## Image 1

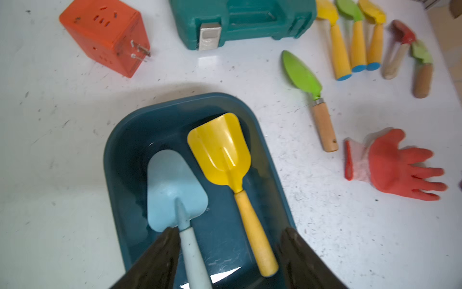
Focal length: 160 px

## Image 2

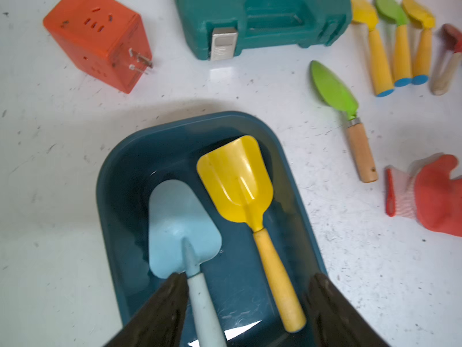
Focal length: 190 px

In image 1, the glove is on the right.
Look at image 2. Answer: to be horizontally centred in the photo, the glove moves left.
